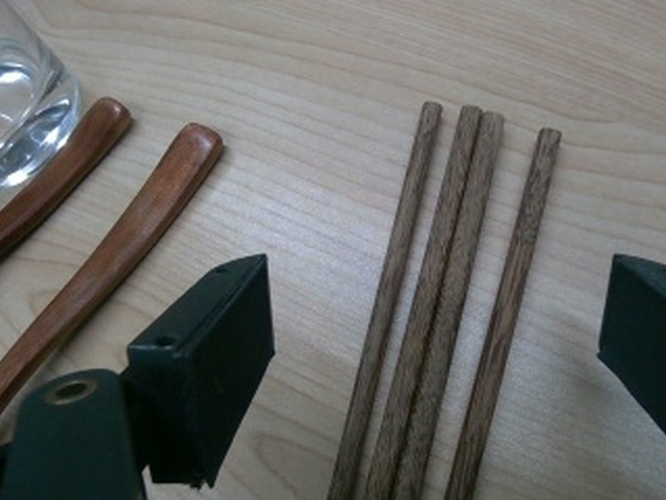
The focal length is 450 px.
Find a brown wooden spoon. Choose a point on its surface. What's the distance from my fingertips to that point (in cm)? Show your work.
Where the fingertips would meet: at (433, 276), depth ≈ 11.2 cm
Brown wooden spoon: at (190, 159), depth ≈ 14.7 cm
Ahead = object depth - fingertip depth = 14.7 - 11.2 = 3.5 cm
Right of the fingertips ≈ -7.7 cm
Down from the fingertips ≈ -3.6 cm
Distance = √(ahead² + right² + down²) = √(3.5² + (-7.7)² + (-3.6)²) = 9.2 cm
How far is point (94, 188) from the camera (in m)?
0.155
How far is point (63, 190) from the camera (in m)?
0.153
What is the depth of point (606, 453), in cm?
10.7
